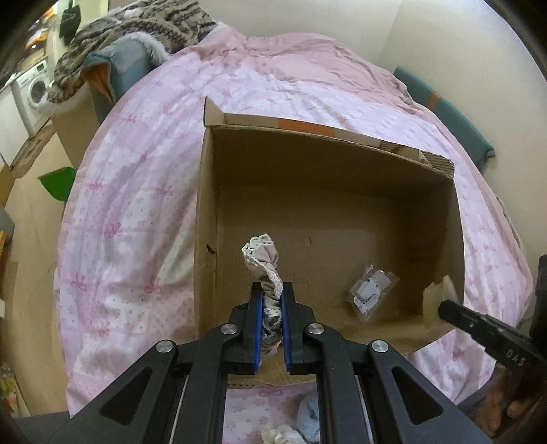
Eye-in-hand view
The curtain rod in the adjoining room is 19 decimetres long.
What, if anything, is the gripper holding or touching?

A crumpled, whitish, twisted strip.

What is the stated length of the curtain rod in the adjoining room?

The stated length of the curtain rod is 19 decimetres.

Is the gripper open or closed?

The gripper is nearly closed, with its jaws around a thin item.

Give the depth of the pink quilt at [137, 191] relative to the camera. Measure in millimeters. No need to be exact.

245mm.

Is the spot at [127, 98] located more distant from the camera compared to the spot at [354, 92]?

No.

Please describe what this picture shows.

The picture shows a black gripper positioned over an open cardboard box that rests on a bed with a pale pink and lilac cover and contains a small clear plastic packet.

